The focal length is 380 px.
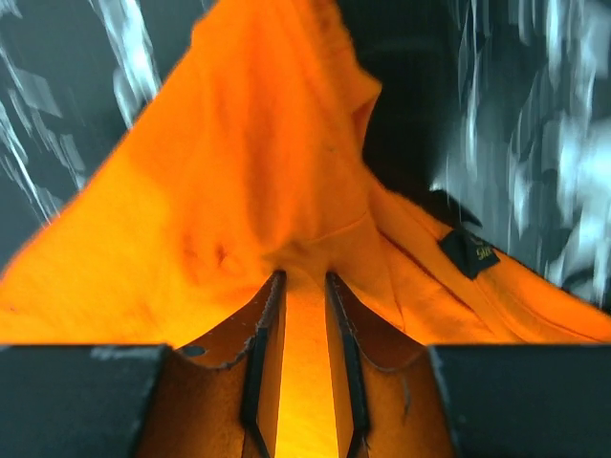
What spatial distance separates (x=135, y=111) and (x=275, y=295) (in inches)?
3.51

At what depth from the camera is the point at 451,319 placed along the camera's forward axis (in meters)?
0.143

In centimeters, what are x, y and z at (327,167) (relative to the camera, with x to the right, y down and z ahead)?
(0.8, -2.1, 13.0)

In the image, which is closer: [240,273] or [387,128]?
[387,128]

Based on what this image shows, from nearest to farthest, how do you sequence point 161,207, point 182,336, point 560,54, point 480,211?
point 560,54 → point 480,211 → point 161,207 → point 182,336

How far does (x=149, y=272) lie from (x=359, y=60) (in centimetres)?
12.1

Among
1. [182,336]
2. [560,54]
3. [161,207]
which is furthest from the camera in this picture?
[182,336]

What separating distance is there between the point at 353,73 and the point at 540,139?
2.51 inches

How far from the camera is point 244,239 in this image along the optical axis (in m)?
0.146

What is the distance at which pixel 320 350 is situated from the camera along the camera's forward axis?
160mm

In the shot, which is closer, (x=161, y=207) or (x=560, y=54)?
(x=560, y=54)

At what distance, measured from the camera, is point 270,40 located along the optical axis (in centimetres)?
12.1

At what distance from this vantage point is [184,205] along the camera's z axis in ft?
0.484

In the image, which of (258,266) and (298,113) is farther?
(258,266)

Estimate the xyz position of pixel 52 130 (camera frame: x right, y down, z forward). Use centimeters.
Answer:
(-10.5, -4.1, 15.4)

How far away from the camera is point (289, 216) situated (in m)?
0.138

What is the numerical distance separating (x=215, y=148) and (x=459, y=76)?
8.6cm

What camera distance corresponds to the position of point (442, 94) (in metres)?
0.120

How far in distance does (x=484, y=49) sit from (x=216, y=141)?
9.3cm

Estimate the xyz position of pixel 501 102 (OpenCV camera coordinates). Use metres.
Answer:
(0.062, -0.040, 0.117)

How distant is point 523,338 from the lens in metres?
0.139

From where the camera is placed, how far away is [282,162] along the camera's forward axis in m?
0.134

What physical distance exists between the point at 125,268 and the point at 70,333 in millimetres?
59
